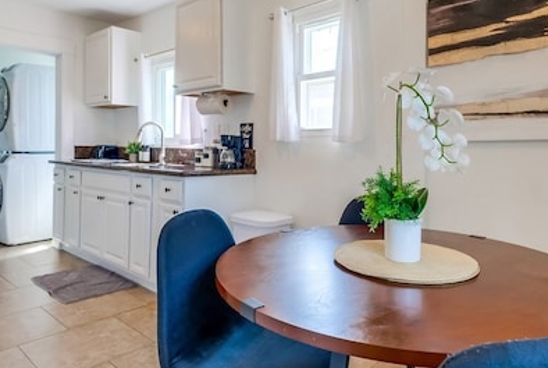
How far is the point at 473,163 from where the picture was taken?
6.86 ft

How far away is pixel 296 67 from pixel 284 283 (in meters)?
2.24

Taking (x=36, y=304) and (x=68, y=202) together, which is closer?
(x=36, y=304)

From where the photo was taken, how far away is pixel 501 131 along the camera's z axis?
1.95 m

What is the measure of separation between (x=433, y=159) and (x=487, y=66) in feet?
3.75

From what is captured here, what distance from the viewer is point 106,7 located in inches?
170

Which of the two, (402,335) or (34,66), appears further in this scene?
(34,66)

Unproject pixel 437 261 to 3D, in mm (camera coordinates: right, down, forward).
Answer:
(510, 235, 1248)

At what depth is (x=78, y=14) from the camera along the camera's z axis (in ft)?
15.0

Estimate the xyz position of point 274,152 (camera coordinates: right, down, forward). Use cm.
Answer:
(1, -26, 319)

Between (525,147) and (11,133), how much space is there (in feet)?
16.8

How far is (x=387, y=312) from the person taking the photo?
0.90m

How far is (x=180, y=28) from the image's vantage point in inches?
136

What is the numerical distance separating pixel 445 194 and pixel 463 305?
1.40 meters

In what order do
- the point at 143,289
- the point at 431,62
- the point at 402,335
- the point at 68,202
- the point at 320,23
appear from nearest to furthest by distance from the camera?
the point at 402,335, the point at 431,62, the point at 320,23, the point at 143,289, the point at 68,202

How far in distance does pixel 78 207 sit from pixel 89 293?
115 cm

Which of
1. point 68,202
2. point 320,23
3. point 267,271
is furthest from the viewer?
point 68,202

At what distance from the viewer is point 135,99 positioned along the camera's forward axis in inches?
179

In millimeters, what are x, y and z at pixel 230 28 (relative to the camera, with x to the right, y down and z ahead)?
(-341, -1240, 3127)

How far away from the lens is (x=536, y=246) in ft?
6.28

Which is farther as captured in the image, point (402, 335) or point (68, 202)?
point (68, 202)

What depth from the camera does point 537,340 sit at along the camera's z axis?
1.44 feet

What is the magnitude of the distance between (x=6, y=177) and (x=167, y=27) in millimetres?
2538
